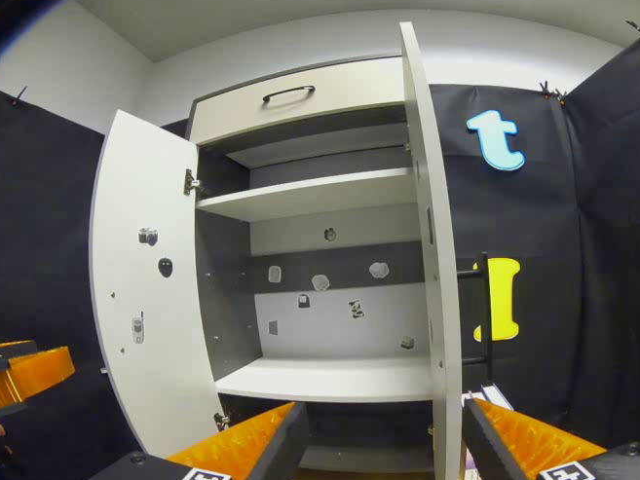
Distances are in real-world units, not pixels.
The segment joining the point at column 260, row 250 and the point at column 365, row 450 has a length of 627 mm.
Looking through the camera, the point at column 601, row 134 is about 648 mm away.
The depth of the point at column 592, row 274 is 713 mm.
